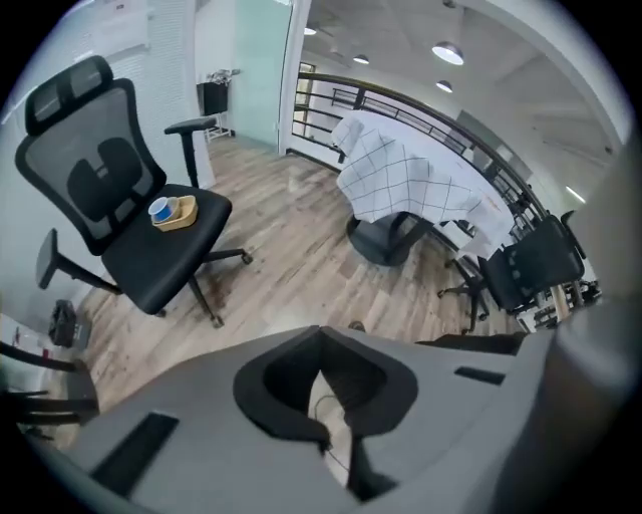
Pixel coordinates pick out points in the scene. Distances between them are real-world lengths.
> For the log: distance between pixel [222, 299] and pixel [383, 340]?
roughly 0.877m
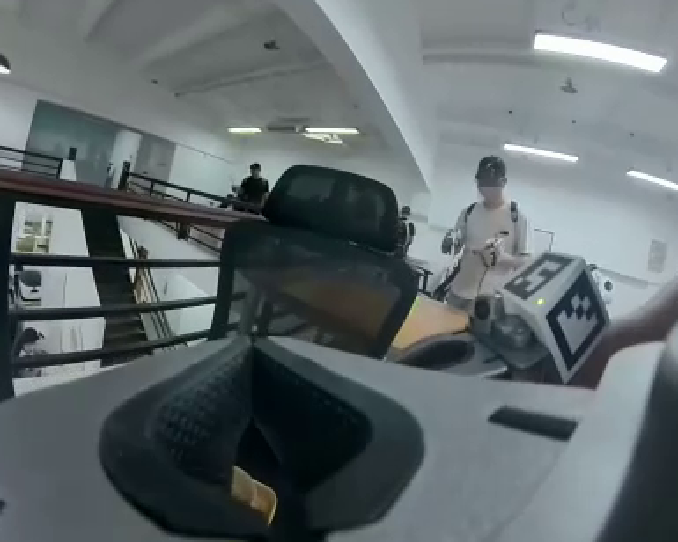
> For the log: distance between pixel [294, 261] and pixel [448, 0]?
roughly 3.481m
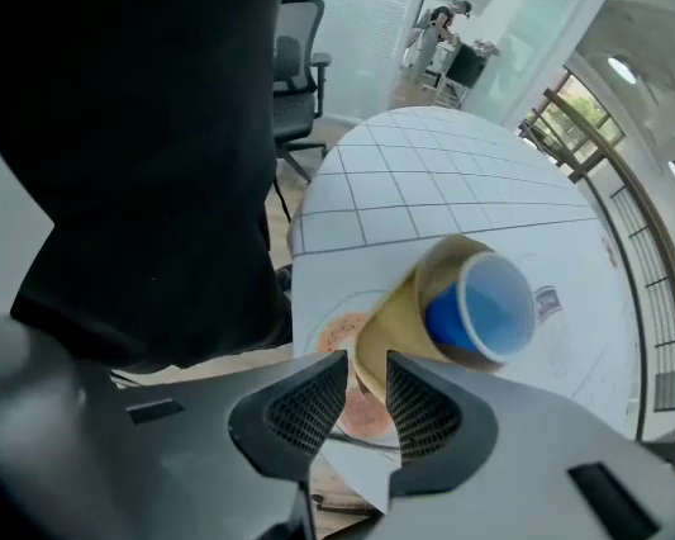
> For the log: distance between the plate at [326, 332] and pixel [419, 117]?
roughly 0.491m
